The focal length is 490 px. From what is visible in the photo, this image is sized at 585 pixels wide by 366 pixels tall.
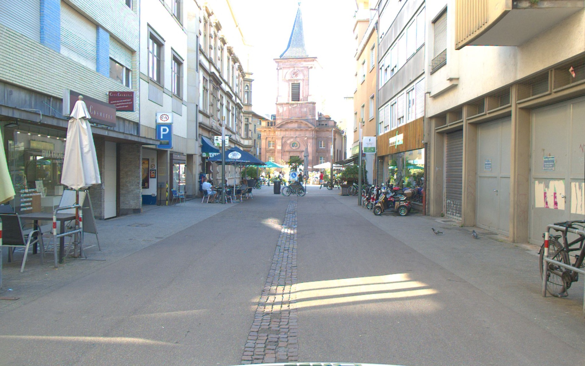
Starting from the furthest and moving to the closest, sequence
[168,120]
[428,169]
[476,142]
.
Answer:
[168,120], [428,169], [476,142]

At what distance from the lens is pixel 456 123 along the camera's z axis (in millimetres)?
16560

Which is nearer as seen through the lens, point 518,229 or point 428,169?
point 518,229

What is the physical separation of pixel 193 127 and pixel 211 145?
4204 millimetres

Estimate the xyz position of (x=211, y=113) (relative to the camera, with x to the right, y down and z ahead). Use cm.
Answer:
(-611, -451, 3487)

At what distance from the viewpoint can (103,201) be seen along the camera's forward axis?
15727mm

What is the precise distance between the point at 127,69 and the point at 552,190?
15.2 meters

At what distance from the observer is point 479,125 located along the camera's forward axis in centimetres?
1534

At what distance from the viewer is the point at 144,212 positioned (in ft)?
64.3

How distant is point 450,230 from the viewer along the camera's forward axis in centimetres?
1448

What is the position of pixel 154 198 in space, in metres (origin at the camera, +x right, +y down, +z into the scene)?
(-6.91, 0.85, 23.78)

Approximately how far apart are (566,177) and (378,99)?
21391 millimetres

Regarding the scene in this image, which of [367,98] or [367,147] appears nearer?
[367,147]

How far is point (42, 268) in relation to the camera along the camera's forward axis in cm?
804

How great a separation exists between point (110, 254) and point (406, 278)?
5.63 metres

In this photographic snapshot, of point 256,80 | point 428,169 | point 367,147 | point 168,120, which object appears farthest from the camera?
point 256,80

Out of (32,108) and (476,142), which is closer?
(32,108)

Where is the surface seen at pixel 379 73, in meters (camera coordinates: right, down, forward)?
(5.19, -6.44, 31.21)

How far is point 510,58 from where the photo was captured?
1197 cm

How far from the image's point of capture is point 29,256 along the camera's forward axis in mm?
7776

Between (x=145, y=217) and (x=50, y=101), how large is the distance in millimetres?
6080

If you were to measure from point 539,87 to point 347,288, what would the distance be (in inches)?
288

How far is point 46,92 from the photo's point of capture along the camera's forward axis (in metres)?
11.8
